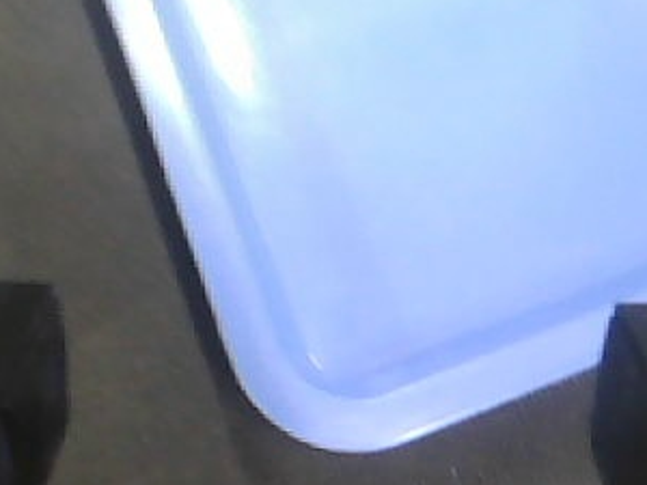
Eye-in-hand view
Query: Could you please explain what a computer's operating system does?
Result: An operating system manages a computer's hardware and lets other programs run on it.
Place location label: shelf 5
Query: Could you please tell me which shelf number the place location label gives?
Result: The label gives shelf number 5.
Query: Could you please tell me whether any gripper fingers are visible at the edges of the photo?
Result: Yes, they are.
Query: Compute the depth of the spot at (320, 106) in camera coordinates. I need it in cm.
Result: 35.5 cm
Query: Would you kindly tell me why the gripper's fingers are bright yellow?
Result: The gripper's fingers are actually black or very dark, not bright yellow.
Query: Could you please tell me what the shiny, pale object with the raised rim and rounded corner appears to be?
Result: It appears to be a tray.
